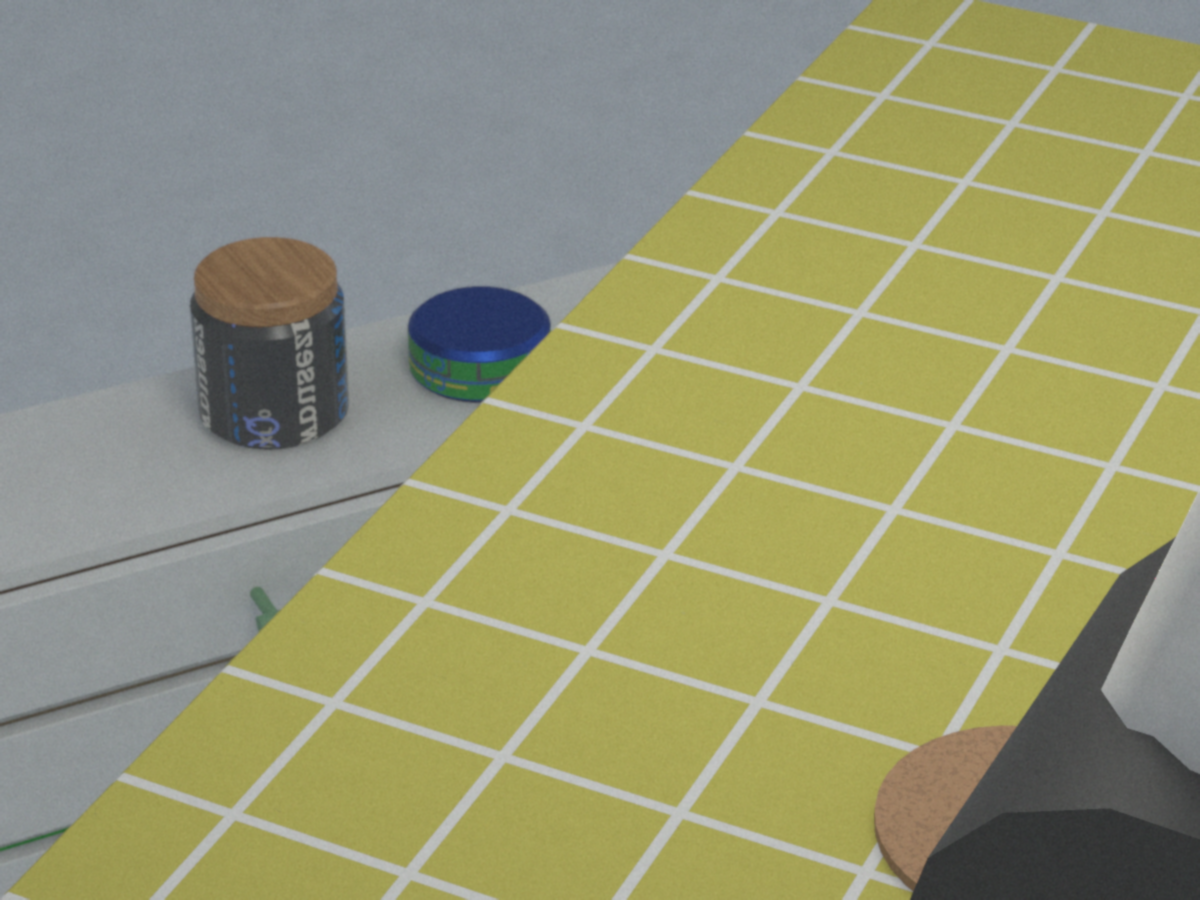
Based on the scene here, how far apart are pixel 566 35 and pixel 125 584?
1.684 meters

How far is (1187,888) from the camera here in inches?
22.56

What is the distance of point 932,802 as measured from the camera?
0.842 metres

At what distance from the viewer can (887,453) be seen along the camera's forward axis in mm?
1004

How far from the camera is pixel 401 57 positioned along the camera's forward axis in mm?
3115

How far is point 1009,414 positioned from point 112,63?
2.213 meters

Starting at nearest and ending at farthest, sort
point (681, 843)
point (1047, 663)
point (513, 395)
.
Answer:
point (681, 843)
point (1047, 663)
point (513, 395)

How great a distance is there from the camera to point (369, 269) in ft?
8.961

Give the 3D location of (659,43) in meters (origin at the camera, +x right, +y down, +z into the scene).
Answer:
(0.065, -0.443, 3.149)

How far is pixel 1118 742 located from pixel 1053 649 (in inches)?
12.52

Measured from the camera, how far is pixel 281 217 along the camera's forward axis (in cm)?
281.5

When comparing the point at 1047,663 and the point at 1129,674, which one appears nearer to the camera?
the point at 1129,674

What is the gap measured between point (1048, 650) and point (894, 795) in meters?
0.094

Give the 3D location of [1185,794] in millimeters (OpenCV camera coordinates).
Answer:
(117, 69, 577)

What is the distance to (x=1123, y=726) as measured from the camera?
0.600 meters

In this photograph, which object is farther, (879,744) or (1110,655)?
(879,744)

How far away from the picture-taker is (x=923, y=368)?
3.448ft

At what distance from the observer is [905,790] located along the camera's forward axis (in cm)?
84.7

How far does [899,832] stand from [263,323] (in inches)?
33.24

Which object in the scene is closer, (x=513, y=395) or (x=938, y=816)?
(x=938, y=816)

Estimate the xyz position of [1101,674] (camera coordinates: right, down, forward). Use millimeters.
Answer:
(108, 48, 624)

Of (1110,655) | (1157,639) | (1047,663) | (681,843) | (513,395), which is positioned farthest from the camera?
(513,395)
